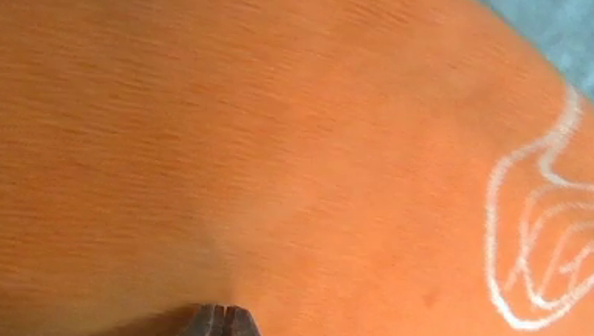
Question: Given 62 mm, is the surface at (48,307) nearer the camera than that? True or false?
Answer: false

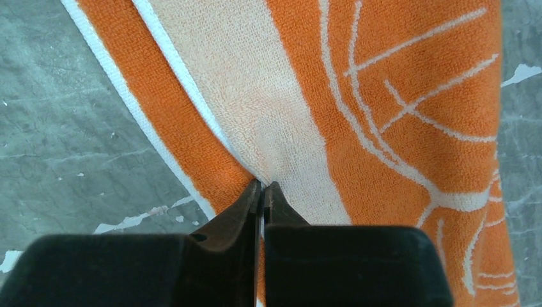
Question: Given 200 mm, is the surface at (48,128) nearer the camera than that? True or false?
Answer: true

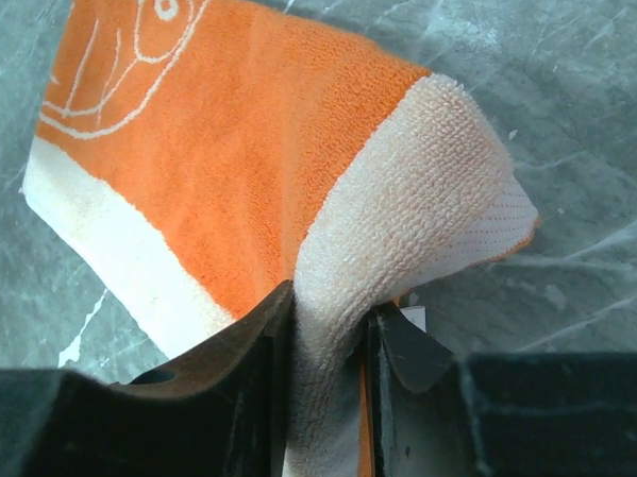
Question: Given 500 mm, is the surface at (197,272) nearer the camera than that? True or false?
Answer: true

